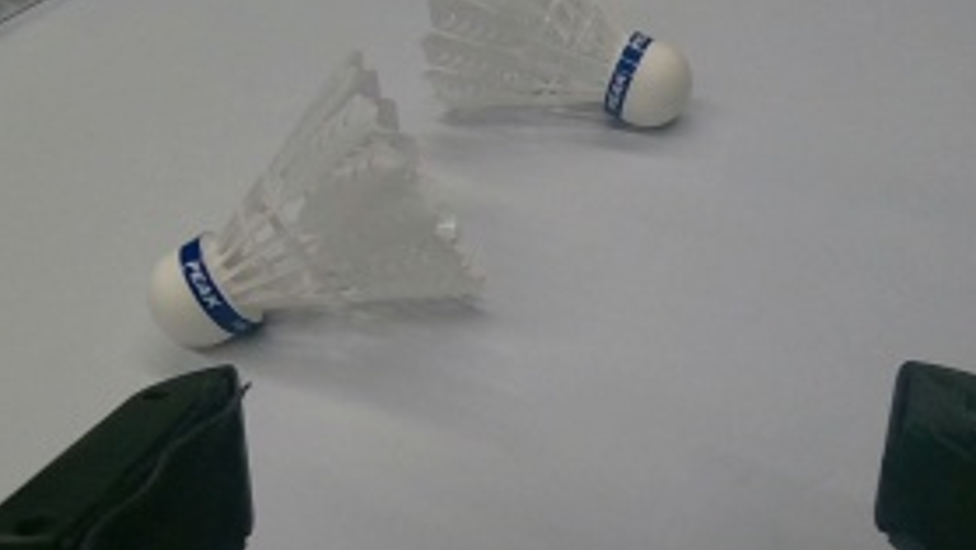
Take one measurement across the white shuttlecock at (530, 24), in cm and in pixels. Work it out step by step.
Real size ≈ 6.5 cm
Endpoints: (430, 16), (643, 33)
Apparent size = √((643 − 430)² + (33 − 16)²) = 214 px
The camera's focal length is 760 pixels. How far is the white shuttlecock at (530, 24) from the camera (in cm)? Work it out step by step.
Distance = focal length × real size ÷ apparent size = 760 × 6.5 ÷ 214 = 23.1 cm
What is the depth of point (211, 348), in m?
0.198
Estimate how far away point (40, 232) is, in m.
0.245
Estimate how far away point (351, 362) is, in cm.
18.9
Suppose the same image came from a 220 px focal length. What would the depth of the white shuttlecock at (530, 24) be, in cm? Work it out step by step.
Distance = focal length × real size ÷ apparent size = 220 × 6.5 ÷ 214 = 6.7 cm
